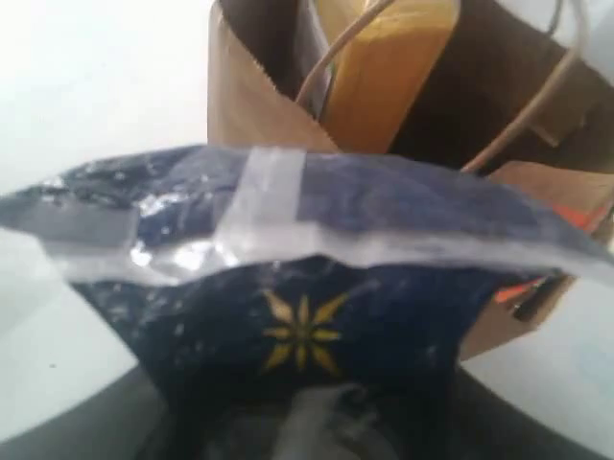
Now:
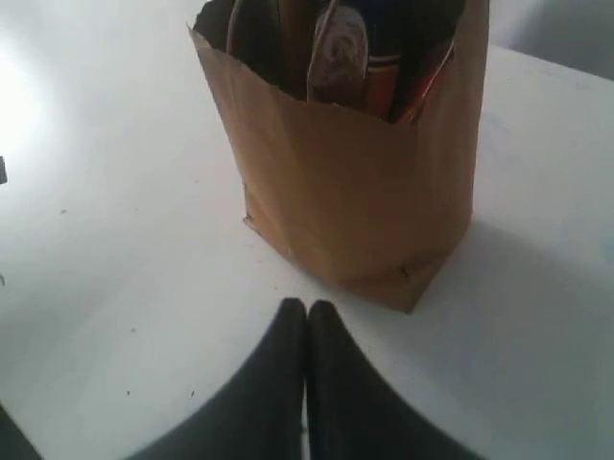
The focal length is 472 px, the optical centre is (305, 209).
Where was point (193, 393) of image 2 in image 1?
out of view
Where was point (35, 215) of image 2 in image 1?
out of view
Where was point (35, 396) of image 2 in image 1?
out of view
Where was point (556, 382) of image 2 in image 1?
out of view
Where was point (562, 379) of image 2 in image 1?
out of view
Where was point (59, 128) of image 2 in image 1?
out of view
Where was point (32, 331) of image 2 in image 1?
out of view
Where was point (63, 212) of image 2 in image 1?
out of view
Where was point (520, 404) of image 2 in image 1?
out of view
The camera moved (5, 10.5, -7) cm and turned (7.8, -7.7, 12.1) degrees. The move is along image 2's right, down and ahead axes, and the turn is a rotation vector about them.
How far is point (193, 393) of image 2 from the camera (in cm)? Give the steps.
Match in image 1: out of view, so can't triangulate
Depth by eye ≈ 40.6 cm
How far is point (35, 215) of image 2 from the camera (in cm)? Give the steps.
Match in image 1: out of view, so can't triangulate
Depth by eye ≈ 55.4 cm
